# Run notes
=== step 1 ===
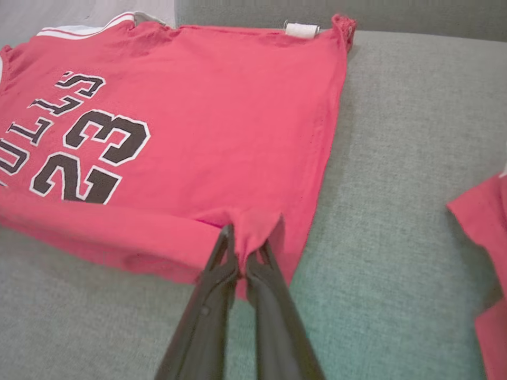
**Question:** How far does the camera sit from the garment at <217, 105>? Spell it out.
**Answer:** twenty-one centimetres

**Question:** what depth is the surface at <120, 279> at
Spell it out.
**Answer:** sixteen centimetres

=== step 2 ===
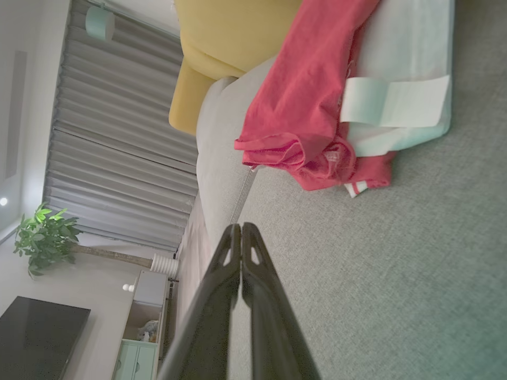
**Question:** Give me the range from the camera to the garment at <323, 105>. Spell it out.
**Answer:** seventeen centimetres

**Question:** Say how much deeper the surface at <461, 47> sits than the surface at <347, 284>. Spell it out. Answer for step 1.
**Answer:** nine centimetres

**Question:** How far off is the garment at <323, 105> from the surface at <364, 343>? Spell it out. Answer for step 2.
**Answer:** fourteen centimetres

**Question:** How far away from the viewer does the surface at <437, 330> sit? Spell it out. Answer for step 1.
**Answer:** thirteen centimetres

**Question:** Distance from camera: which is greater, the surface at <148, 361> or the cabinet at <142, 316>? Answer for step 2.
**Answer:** the cabinet at <142, 316>

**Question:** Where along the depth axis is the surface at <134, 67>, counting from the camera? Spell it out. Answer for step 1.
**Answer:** twenty-five centimetres

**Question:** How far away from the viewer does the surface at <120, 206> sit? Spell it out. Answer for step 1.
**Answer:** eighteen centimetres

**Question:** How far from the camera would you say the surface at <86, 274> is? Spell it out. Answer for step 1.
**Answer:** sixteen centimetres

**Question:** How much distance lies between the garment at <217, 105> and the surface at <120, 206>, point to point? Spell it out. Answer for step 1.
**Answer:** eleven centimetres

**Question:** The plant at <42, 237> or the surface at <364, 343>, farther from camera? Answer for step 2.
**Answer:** the plant at <42, 237>

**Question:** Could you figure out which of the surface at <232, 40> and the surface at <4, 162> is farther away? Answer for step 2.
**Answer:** the surface at <4, 162>

